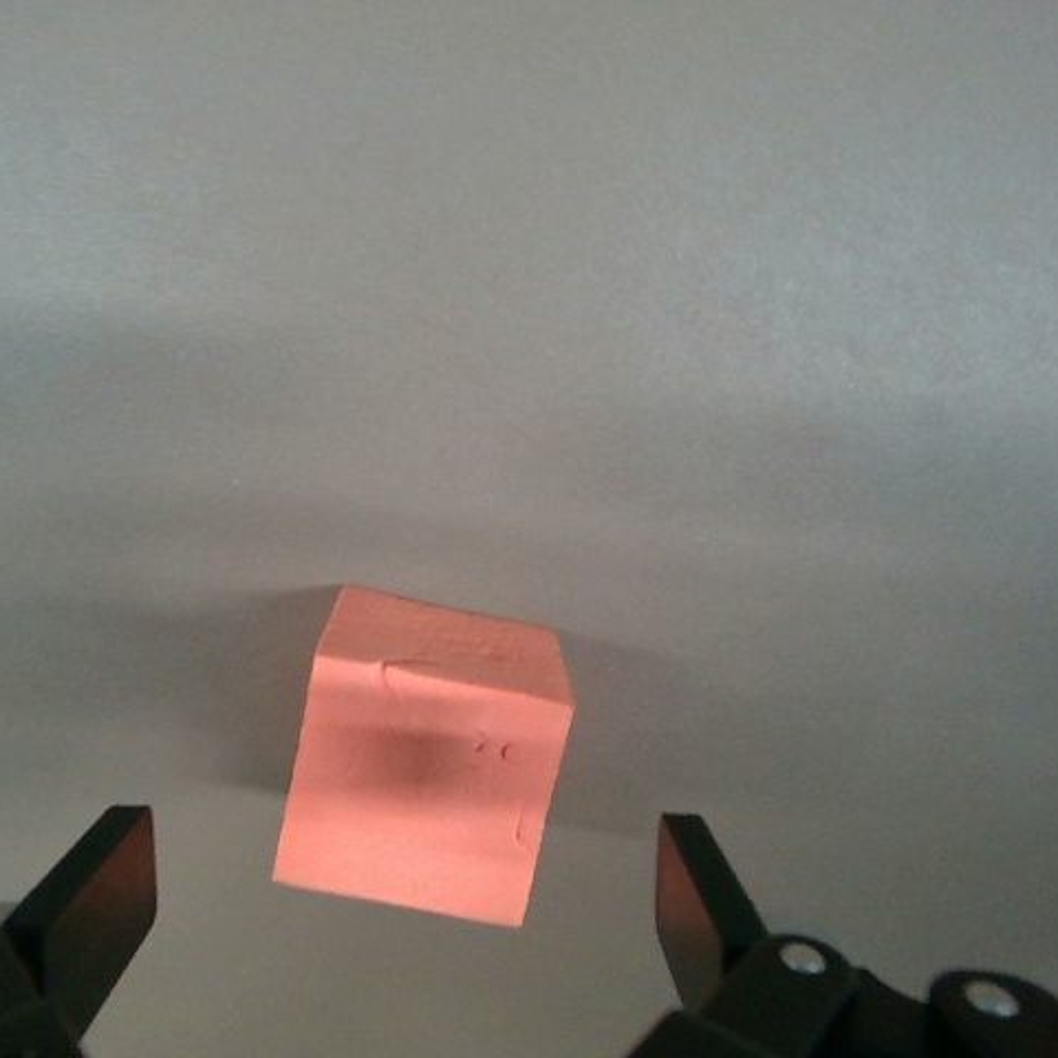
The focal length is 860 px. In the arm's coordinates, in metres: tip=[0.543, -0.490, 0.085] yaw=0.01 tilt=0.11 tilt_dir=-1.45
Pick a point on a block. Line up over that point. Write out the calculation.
Block: pixel (437, 721)
Where the gripper would land: (414, 774)
Gap right in the image ≈ 0.006 m
Gap up in the image ≈ 0.013 m
Image right, in the arm's axes = (cos(yaw), sin(yaw)) = (cos(0.01), sin(0.01)) = (1.000, 0.010)
Image up, in the arm's axes = (-sin(yaw), cos(yaw)) = (-0.010, 1.000)
Move = gap right × image right + gap up × image up = 0.006 × (1.000, 0.010) + 0.013 × (-0.010, 1.000) = (0.006, 0.013) m
Goal = tip + move = (0.543, -0.490) + (0.006, 0.013) = (0.549, -0.477) m
Length of the move = √(0.006² + 0.013²) = 0.014 m
Lined up to begin with (within 0.02 m)? 0.014 < 0.02, so yes
